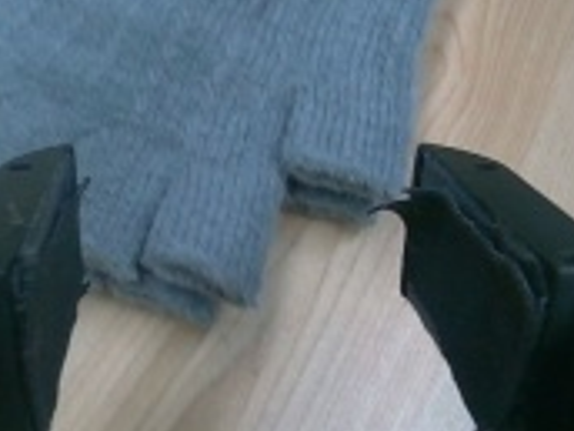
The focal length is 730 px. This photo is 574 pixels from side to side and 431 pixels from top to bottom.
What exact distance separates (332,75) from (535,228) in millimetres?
97

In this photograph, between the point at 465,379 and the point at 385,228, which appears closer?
the point at 465,379

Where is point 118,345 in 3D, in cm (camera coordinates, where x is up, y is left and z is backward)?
(-2.8, 3.6, -15.3)

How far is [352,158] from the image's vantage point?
17.0 cm

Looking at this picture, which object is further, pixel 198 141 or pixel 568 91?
pixel 568 91

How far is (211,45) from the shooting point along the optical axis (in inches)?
6.87

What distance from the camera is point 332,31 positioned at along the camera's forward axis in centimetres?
18.0

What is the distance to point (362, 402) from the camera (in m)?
0.161

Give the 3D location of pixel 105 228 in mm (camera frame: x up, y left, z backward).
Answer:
(-3, 40, -157)

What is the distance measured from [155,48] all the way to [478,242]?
108 mm

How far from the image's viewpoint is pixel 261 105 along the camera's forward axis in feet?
0.569

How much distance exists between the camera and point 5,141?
159mm

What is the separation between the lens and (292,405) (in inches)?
6.18

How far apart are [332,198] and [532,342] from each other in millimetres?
96

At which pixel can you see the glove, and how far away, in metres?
[225, 31], 0.175 metres

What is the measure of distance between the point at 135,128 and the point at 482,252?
0.325 ft

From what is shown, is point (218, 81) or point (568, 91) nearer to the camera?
point (218, 81)

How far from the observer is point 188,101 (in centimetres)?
17.1
